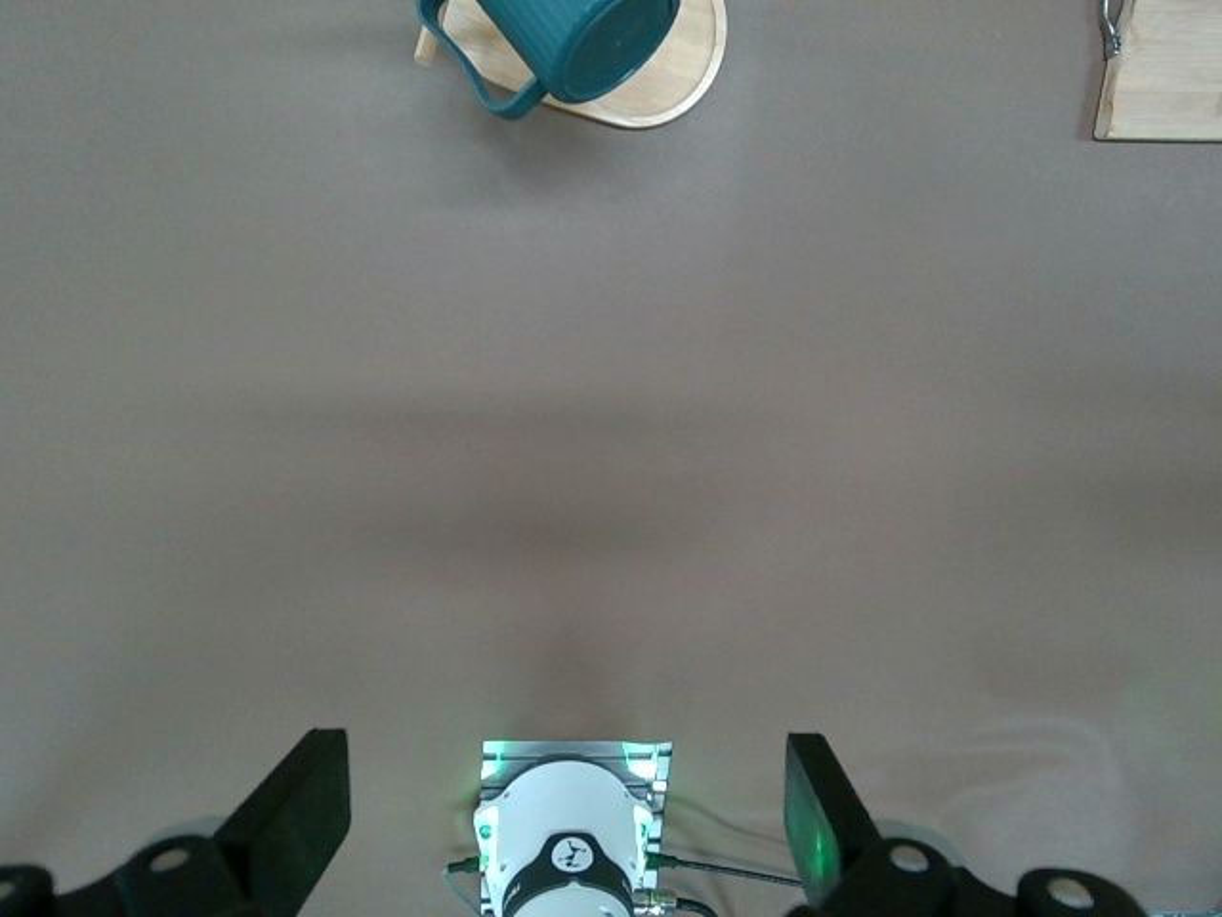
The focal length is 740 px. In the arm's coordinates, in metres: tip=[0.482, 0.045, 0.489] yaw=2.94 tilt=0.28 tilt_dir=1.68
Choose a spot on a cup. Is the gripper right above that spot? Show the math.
Cup: pixel (566, 44)
Spot straight below the gripper: (549, 338)
Offset right in the picture ≈ 0.014 m
Offset up in the picture ≈ 0.175 m
Picture right, in the arm's axes = (cos(yaw), sin(yaw)) = (cos(2.94), sin(2.94)) = (-0.980, 0.200)
Picture up, in the arm's axes = (-sin(yaw), cos(yaw)) = (-0.200, -0.980)
Move = offset right × picture right + offset up × picture up = 0.014 × (-0.980, 0.200) + 0.175 × (-0.200, -0.980) = (-0.049, -0.169) m
Goal = tip + move = (0.482, 0.045) + (-0.049, -0.169) = (0.433, -0.124) m
Length of the move = √((-0.049)² + (-0.169)²) = 0.176 m
Lined up (within 0.02 m)? 0.176 ≥ 0.02, so no
